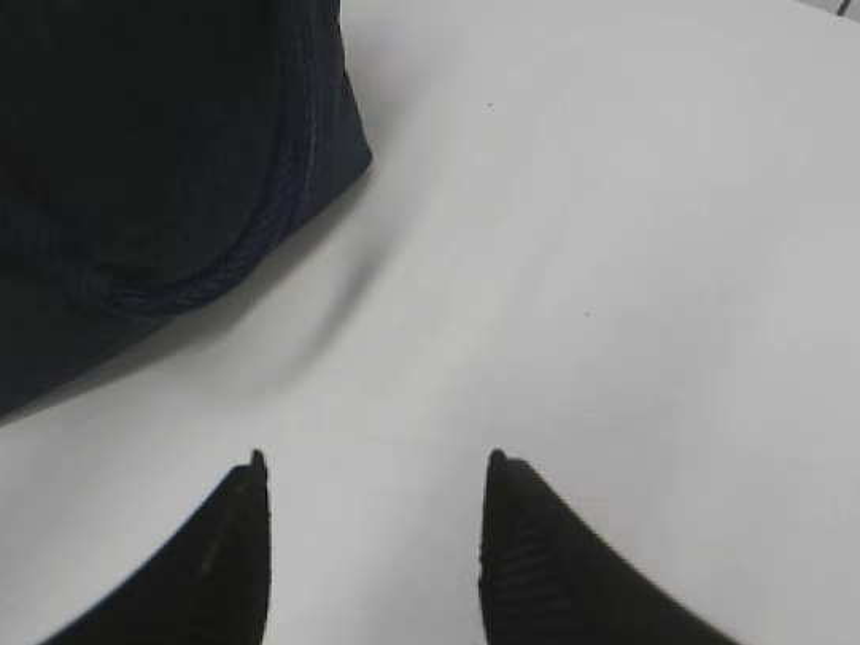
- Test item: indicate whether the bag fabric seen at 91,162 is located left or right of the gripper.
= left
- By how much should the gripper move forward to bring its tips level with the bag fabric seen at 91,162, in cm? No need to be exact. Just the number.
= 12
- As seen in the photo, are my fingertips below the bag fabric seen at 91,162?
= yes
